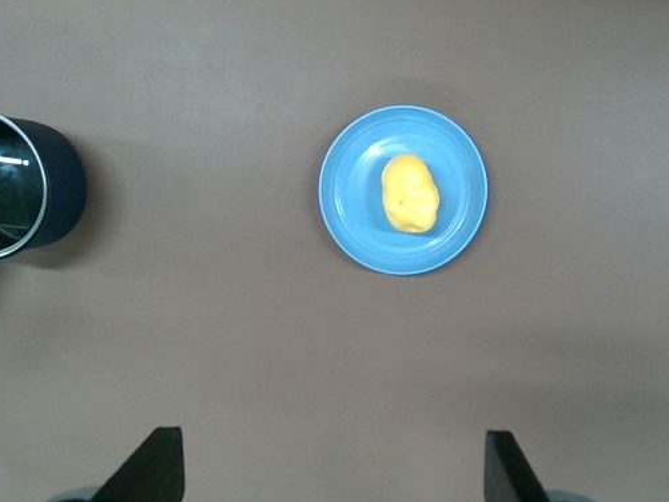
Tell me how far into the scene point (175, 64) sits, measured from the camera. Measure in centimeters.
63.9
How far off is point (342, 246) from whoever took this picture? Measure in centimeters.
62.0
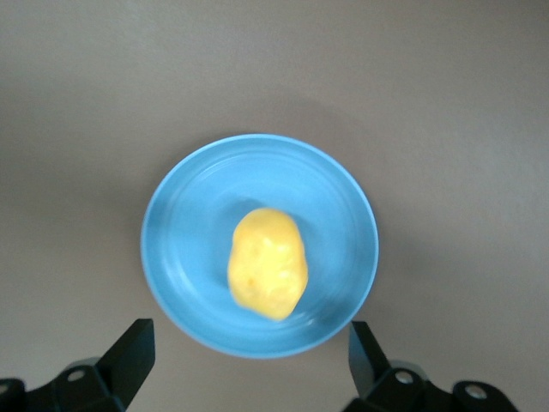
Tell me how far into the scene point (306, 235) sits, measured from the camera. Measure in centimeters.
28.7
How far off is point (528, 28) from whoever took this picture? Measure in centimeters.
25.7
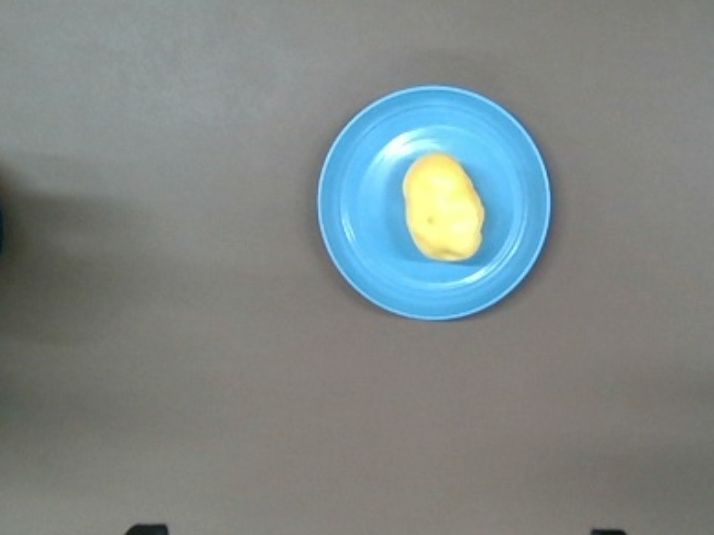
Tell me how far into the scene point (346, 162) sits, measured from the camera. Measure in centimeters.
61.6
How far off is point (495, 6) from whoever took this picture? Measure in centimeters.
59.6
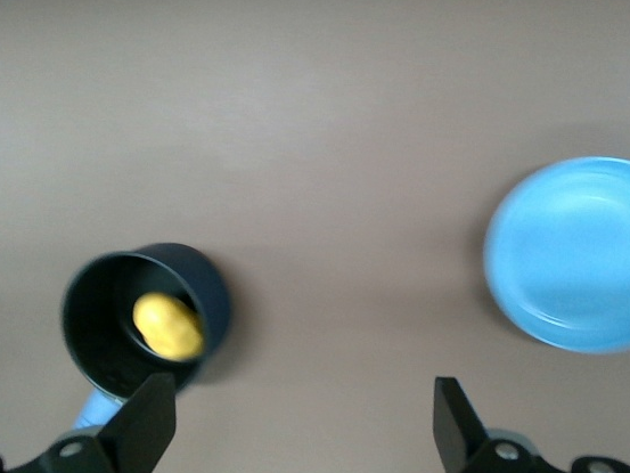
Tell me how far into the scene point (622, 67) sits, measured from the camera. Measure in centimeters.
40.7
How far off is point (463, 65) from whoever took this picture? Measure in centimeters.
43.9
